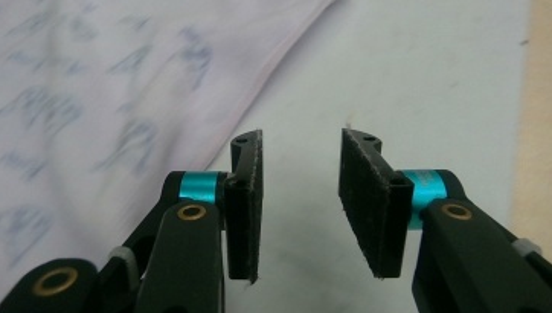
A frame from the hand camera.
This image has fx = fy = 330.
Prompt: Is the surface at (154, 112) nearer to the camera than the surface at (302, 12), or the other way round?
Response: the surface at (154, 112)

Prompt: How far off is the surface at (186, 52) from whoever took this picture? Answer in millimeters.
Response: 189 millimetres

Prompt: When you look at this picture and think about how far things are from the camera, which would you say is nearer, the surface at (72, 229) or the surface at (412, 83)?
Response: the surface at (72, 229)

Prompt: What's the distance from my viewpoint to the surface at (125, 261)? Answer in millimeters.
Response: 64 millimetres

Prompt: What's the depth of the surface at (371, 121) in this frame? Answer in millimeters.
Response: 154 millimetres

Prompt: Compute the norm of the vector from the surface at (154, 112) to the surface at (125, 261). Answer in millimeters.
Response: 117 millimetres

